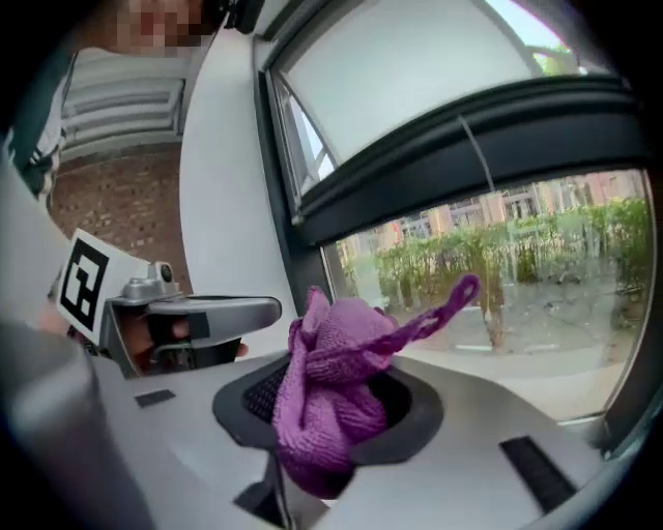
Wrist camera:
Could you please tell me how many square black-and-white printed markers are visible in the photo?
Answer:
There is one square black-and-white marker visible.
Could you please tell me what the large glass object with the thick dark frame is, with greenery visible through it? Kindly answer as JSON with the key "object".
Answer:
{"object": "window"}
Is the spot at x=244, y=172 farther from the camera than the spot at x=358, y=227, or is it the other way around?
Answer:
spot at x=244, y=172
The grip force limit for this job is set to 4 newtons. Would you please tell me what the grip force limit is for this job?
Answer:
The grip force limit is 4 newtons.
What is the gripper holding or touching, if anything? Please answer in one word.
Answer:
Cloth
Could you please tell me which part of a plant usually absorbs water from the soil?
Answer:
The roots
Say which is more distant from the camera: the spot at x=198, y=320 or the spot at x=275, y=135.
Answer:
spot at x=275, y=135
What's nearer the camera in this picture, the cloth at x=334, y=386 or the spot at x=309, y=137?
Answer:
cloth at x=334, y=386
